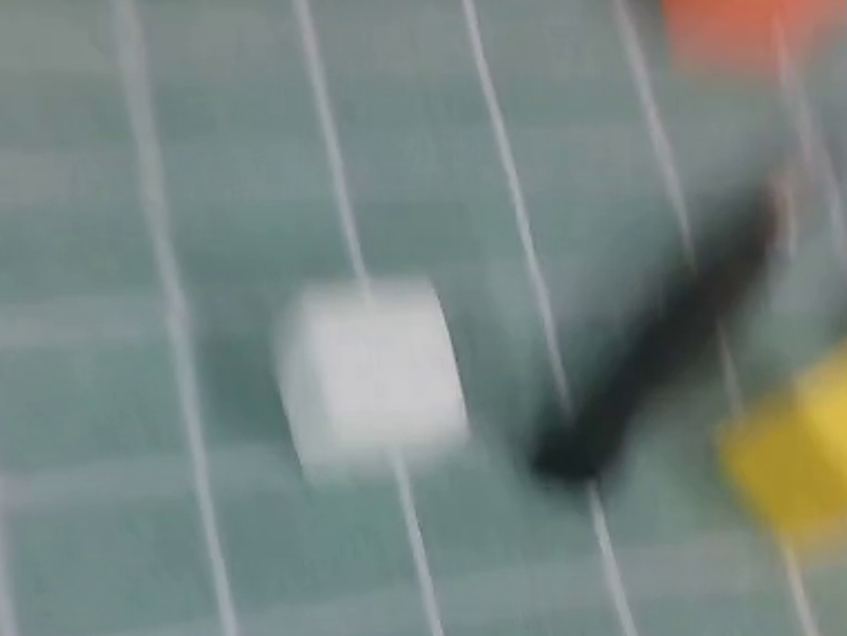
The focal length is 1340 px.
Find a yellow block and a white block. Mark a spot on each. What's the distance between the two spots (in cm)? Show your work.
Yellow block: pixel (843, 430), depth: about 32.4 cm
White block: pixel (370, 370), depth: about 31.0 cm
Difference across the image: about 11.5 cm
Depth difference = 32.4 - 31.0 = 1.4 cm
Straight-line distance = sqrt(difference across the image^2 + depth difference^2) = sqrt(11.5^2 + 1.4^2) = 11.6 cm
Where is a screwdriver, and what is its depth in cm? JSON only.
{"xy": [656, 341], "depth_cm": 36.2}
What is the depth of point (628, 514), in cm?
34.7
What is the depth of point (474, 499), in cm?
33.9
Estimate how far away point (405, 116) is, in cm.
37.4
